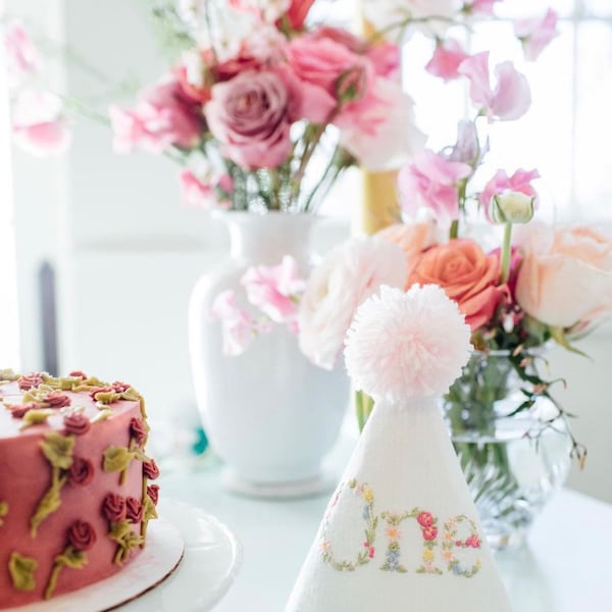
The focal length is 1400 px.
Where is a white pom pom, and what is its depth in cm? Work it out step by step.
Location: (407, 344)
Edges: (348, 370), (463, 317)
Apparent span = sqrt((463 - 348)^2 + (370 - 317)^2) = 127 px
Real span ≈ 7.2 cm
Depth = focal length * real span / apparent span = 1400 * 7.2 / 127 = 79.4 cm
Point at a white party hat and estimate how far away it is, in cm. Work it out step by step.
Location: (402, 475)
Edges: (396, 607), (411, 289)
Apparent span = sqrt((411 - 396)^2 + (607 - 289)^2) = 318 px
Real span ≈ 18.1 cm
Depth = focal length * real span / apparent span = 1400 * 18.1 / 318 = 79.7 cm
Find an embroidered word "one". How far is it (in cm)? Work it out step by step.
Location: (396, 536)
Edges: (322, 525), (477, 548)
Apparent span = sqrt((477 - 322)^2 + (548 - 525)^2) = 157 px
Real span ≈ 8.8 cm
Depth = focal length * real span / apparent span = 1400 * 8.8 / 157 = 78.5 cm
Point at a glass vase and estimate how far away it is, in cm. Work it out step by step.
Location: (505, 447)
Edges: (485, 353), (521, 543)
Apparent span = sqrt((521 - 485)^2 + (543 - 353)^2) = 193 px
Real span ≈ 13.8 cm
Depth = focal length * real span / apparent span = 1400 * 13.8 / 193 = 100.1 cm
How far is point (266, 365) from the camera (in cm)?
111.4
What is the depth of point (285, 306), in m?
1.007
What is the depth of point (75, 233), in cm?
165.0
